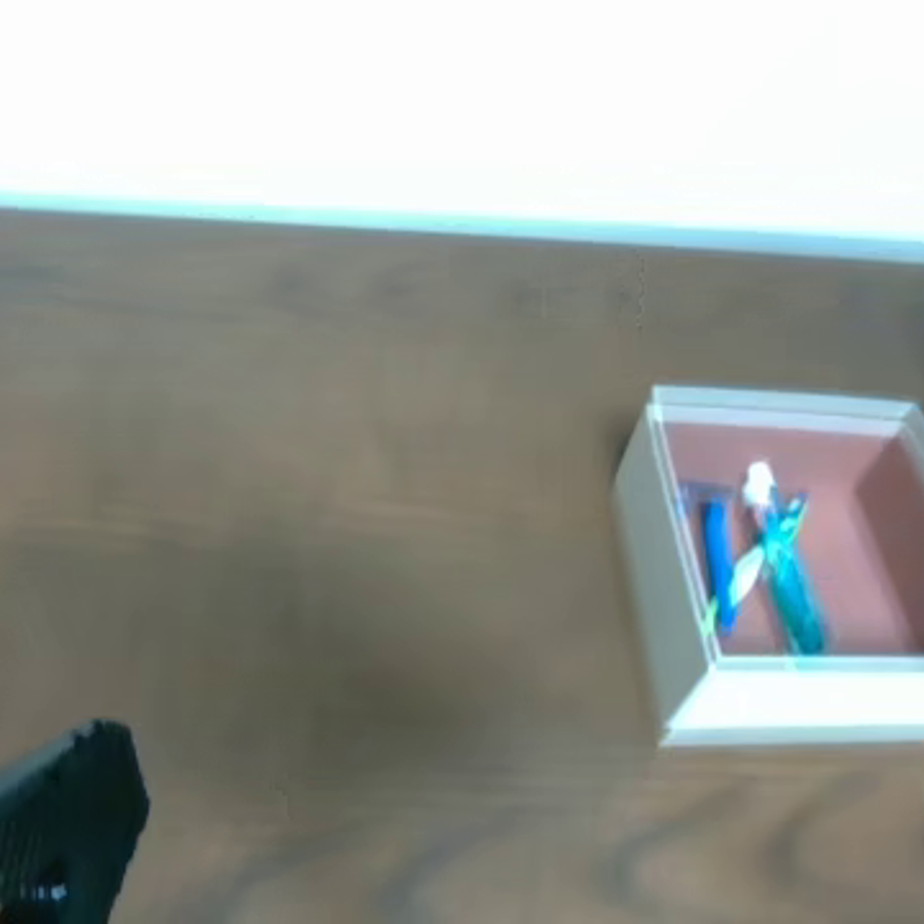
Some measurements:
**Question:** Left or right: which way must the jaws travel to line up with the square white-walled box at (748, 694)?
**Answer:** right

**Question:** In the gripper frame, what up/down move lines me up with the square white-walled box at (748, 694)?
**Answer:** 0.228 metres down

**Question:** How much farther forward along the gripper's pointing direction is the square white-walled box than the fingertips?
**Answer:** roughly 0.268 metres

